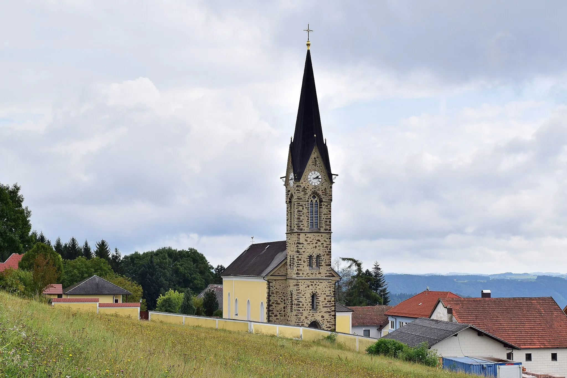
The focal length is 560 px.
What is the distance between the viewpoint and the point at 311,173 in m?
42.6

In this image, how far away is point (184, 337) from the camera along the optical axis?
20.1 meters

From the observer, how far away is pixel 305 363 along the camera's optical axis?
690 inches

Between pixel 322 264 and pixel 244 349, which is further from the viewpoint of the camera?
pixel 322 264

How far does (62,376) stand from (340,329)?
139 ft

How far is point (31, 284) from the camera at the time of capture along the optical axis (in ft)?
129

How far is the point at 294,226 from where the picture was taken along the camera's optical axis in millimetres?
42156

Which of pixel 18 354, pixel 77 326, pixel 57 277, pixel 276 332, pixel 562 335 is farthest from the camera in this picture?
pixel 57 277

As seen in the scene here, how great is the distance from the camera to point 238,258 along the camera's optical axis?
58375 mm

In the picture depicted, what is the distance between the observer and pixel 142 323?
89.9 feet

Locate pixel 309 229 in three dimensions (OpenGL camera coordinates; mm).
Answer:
(1979, -3067, -42125)

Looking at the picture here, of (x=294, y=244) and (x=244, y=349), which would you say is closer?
(x=244, y=349)

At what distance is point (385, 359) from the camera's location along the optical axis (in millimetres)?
25938

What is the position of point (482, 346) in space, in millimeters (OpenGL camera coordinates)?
(12939, -10236, -36500)

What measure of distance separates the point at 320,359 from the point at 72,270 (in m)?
64.6

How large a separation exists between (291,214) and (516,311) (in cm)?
1884

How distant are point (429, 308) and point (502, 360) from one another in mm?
29033

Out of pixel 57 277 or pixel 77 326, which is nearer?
pixel 77 326

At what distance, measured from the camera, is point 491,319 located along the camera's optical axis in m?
41.9

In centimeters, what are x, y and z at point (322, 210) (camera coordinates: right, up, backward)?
(297, -166, -4259)

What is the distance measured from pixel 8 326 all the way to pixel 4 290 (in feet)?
70.6

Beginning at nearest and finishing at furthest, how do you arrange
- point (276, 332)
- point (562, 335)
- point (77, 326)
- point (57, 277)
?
1. point (77, 326)
2. point (276, 332)
3. point (562, 335)
4. point (57, 277)

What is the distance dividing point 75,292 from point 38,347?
162 ft
